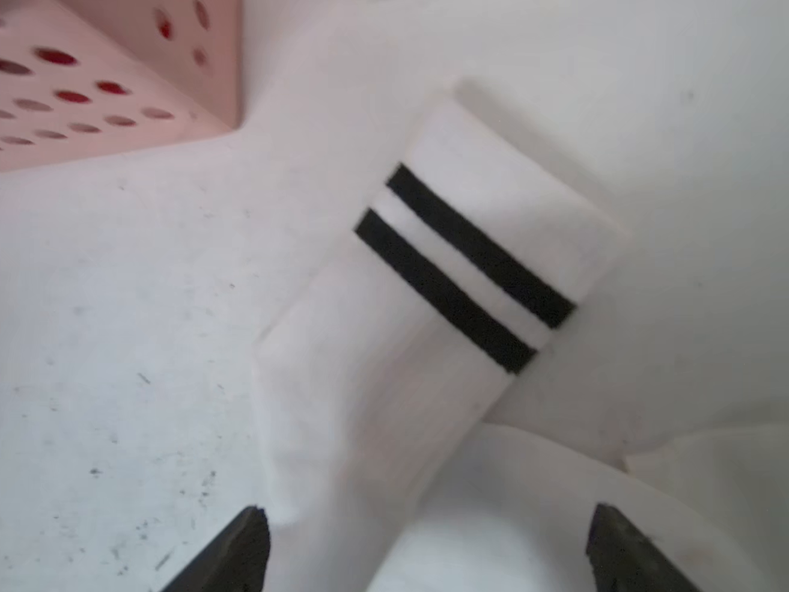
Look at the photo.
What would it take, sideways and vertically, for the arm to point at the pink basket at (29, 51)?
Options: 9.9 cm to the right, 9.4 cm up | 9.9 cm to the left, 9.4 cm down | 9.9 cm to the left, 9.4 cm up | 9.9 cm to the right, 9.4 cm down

9.9 cm to the left, 9.4 cm up

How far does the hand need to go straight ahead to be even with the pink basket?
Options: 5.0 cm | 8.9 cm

5.0 cm

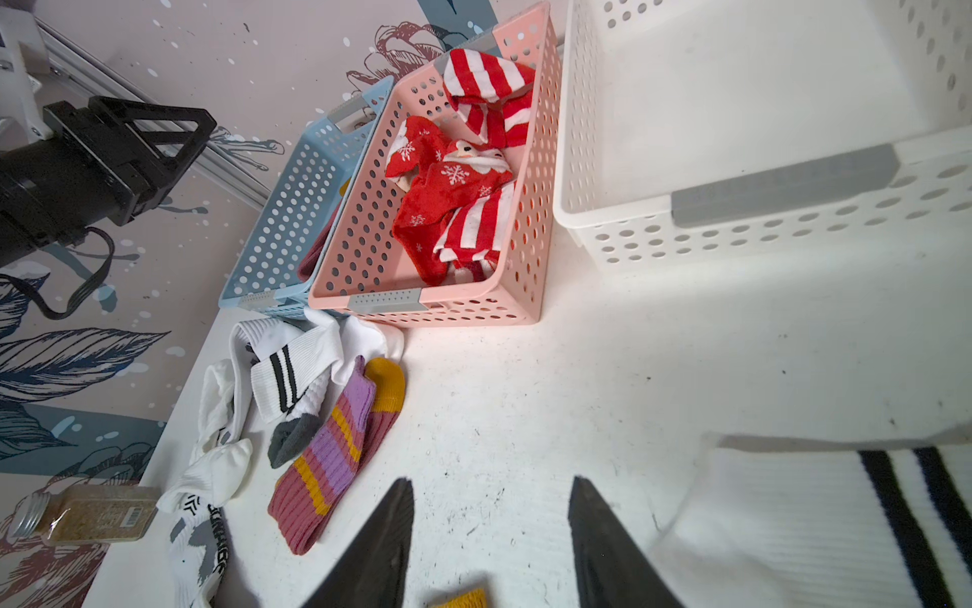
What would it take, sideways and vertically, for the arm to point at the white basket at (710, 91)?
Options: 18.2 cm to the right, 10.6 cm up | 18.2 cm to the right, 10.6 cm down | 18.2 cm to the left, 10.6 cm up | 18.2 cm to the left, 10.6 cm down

18.2 cm to the right, 10.6 cm up

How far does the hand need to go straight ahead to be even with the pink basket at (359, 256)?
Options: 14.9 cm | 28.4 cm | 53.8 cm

28.4 cm

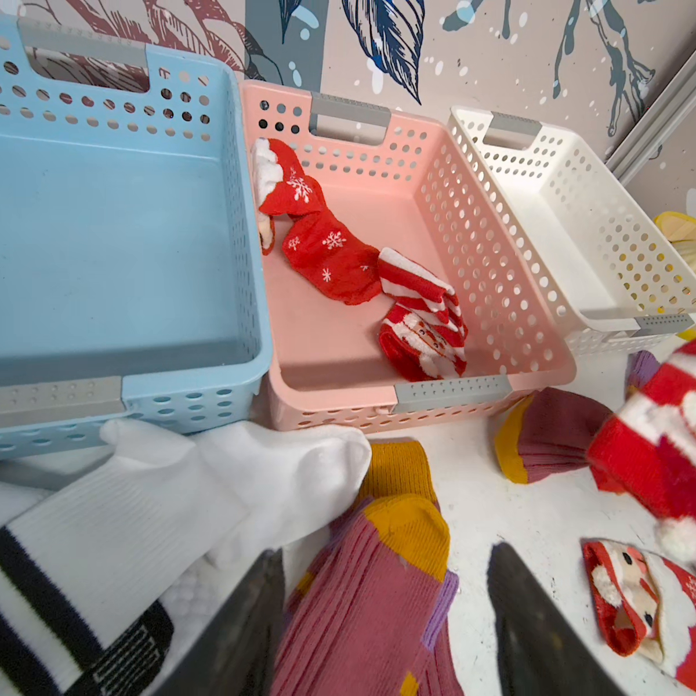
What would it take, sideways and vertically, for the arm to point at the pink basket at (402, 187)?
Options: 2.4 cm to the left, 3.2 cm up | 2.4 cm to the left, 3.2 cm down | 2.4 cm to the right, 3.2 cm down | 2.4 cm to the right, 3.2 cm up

2.4 cm to the right, 3.2 cm up

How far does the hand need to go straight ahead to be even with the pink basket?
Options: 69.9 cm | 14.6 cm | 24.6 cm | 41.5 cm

41.5 cm

